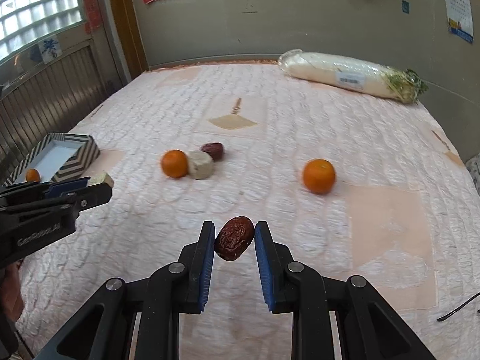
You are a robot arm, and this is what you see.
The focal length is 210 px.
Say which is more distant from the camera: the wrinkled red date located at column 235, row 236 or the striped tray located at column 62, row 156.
The striped tray.
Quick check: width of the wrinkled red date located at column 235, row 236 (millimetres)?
Approx. 18mm.
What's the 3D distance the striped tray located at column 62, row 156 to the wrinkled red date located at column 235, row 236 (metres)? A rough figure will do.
Approx. 0.41m.
